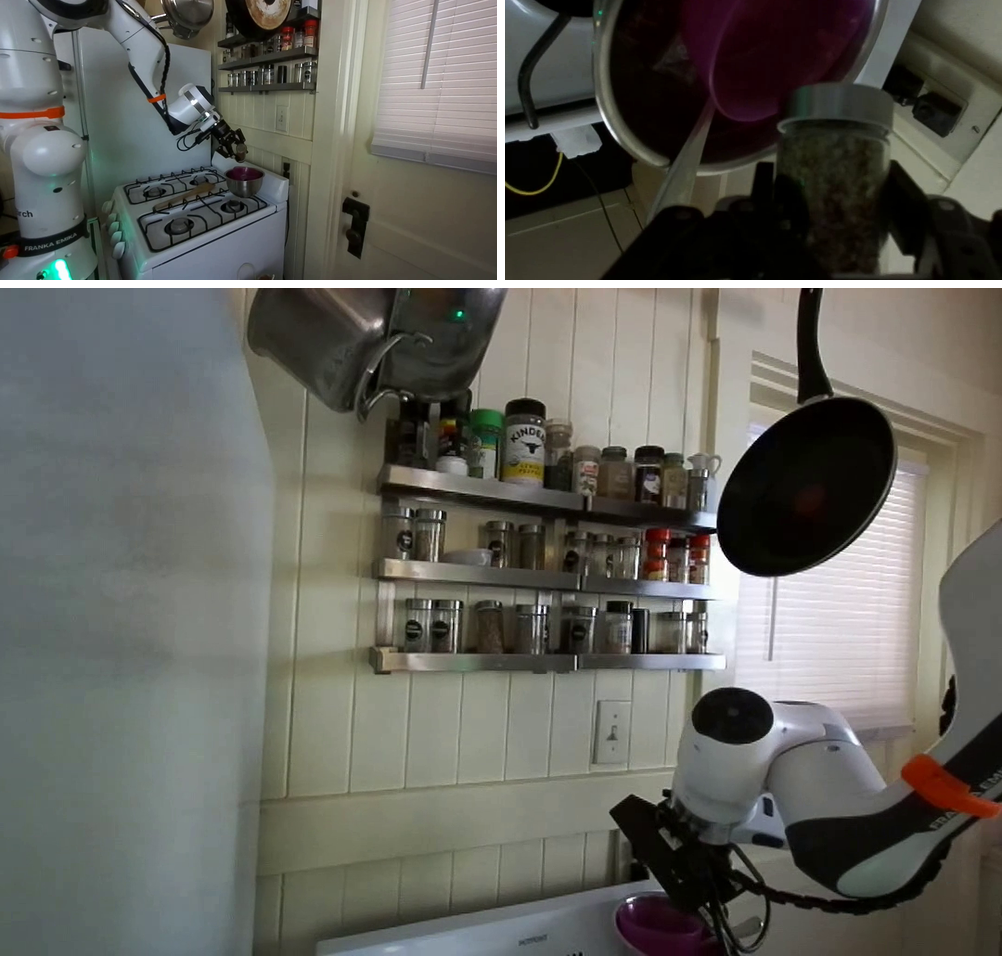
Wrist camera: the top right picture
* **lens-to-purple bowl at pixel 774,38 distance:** 254 mm
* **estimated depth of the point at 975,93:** 341 mm
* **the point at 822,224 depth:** 141 mm
